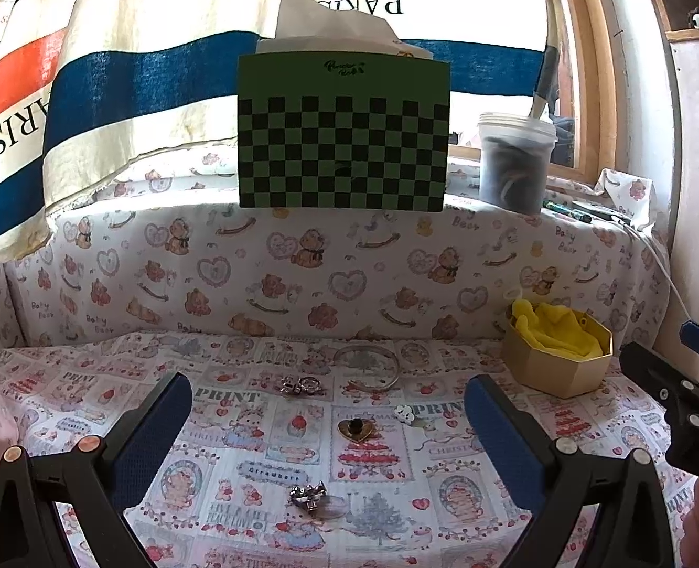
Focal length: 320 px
What's the spatial distance between pixel (192, 124) and pixel (115, 348) (centimeters)? Round it. Answer in JSON.
Answer: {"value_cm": 25}
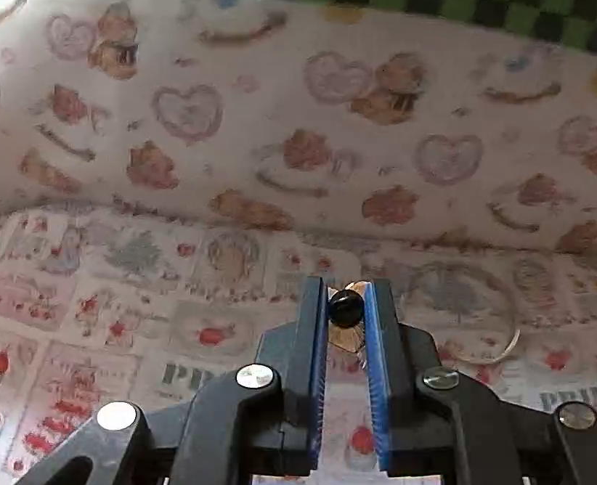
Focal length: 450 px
What's the spatial distance between pixel (42, 448) and pixel (428, 208) (centimeters)? Round it. Answer in JSON.
Answer: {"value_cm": 23}
